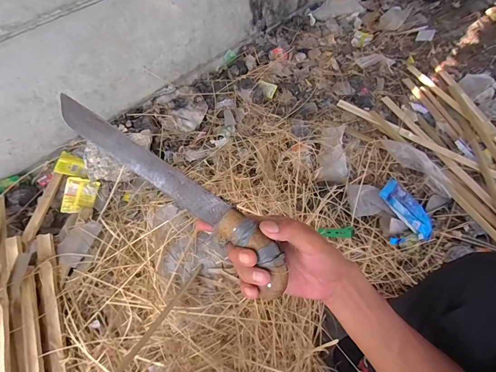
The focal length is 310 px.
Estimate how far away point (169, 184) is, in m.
0.32
